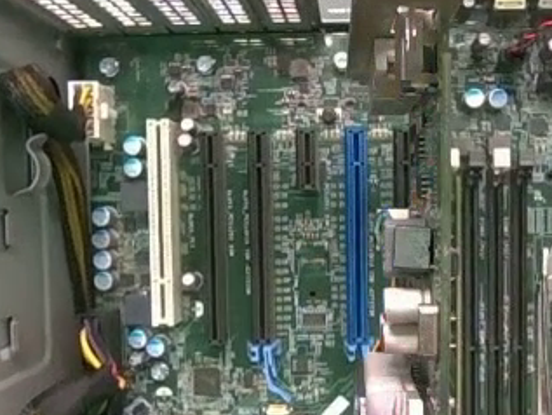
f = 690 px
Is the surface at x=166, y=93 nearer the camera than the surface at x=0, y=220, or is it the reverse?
surface at x=0, y=220
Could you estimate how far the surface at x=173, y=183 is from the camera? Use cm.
29.4
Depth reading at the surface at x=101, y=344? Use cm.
27.1
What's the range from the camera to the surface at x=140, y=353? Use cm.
29.5
